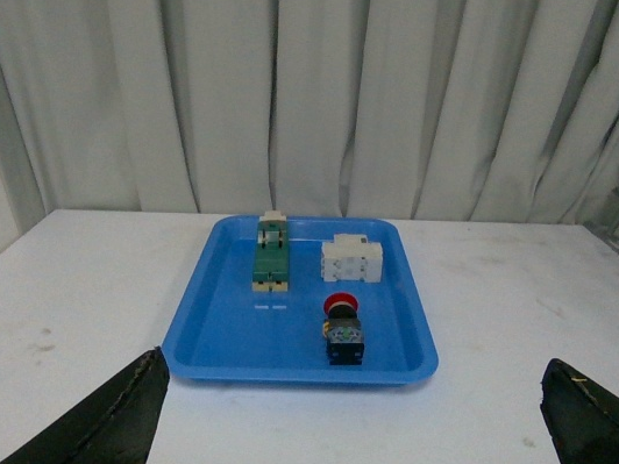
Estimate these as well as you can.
When you look at this picture and think about how far things are from the camera, which would you say is nearer, the surface at x=78, y=440 or the surface at x=320, y=21?
=> the surface at x=78, y=440
What is the distance between the camera and the surface at x=303, y=109? A rough figure will do.
=> ~658 millimetres
What's the difference between how far the surface at x=431, y=230 is and how far the surface at x=355, y=63 is from the camera? A rough figure will do.
=> ~99 millimetres
The surface at x=566, y=141 is how far from the camera? A rough figure will do.
=> ~668 millimetres
What depth would a depth sensor at the camera report for the surface at x=40, y=192? A rough figure will do.
=> ~741 millimetres
Can you measure the surface at x=355, y=63 to the surface at x=303, y=109? A rough figure will do.
=> ~93 millimetres
In three-dimensional space, how far apart are the surface at x=431, y=230 and the surface at x=40, y=192? A rough figure will do.
=> ~625 millimetres
